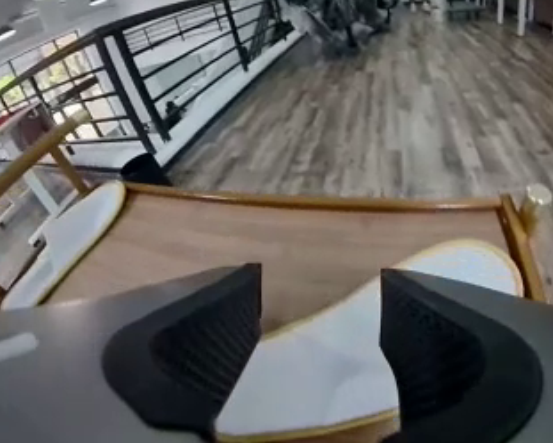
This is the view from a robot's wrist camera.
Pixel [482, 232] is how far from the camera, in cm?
It's about 21.9 centimeters away.
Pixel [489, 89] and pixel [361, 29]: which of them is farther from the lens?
My answer is pixel [361, 29].
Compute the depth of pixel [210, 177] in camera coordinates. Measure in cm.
163.1 centimeters or so.
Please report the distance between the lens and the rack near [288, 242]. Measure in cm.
Around 29.1 centimeters.
